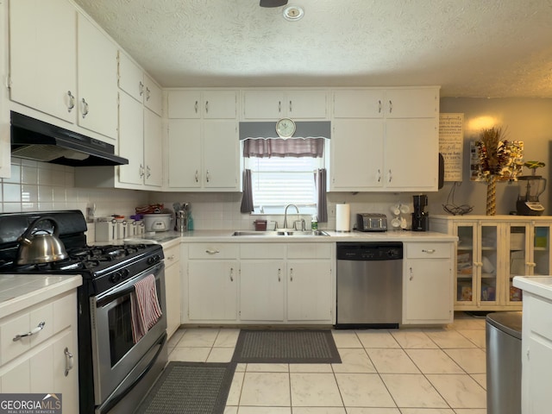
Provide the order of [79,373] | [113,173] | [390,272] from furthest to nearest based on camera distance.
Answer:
[390,272] > [113,173] > [79,373]

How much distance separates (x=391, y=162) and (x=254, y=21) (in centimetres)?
194

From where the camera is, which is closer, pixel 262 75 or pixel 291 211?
pixel 262 75

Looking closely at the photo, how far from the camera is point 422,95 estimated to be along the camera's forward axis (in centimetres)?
298

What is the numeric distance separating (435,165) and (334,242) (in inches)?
56.2

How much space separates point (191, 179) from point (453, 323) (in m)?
3.15

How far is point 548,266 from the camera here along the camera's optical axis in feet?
9.63

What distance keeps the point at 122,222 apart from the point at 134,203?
647 millimetres

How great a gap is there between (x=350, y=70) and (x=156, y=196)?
256 cm

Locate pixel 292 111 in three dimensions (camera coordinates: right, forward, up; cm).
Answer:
(18, 302, 103)

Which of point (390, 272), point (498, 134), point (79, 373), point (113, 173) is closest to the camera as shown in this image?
point (79, 373)

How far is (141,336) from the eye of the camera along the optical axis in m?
1.75

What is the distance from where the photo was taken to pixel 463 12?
1.84 m

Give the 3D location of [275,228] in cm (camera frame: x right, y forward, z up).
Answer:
(-1, 332, -26)

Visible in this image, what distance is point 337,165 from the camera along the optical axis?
3.03 metres

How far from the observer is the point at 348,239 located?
2.69 m

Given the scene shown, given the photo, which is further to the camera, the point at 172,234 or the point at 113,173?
the point at 172,234

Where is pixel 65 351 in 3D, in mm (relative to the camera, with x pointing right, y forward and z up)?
(-932, 1235, -638)

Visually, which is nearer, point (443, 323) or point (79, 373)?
point (79, 373)

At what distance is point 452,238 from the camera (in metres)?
2.72

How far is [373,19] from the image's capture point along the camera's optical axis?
1.92m

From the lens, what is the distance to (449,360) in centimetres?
224

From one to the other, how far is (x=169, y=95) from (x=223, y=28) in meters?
1.27
